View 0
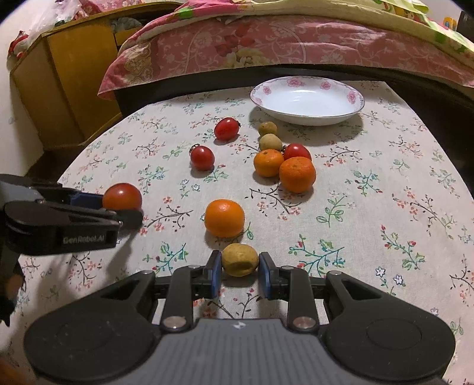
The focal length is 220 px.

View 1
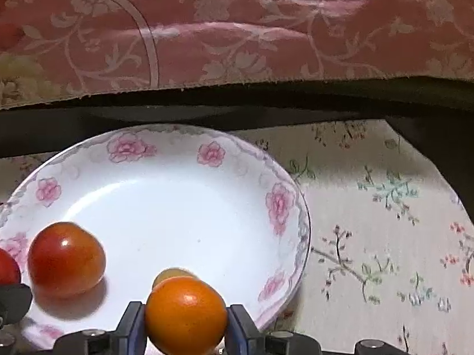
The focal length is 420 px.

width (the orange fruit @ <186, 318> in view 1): 3 cm
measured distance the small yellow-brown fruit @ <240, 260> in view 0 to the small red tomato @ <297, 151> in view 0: 14 cm
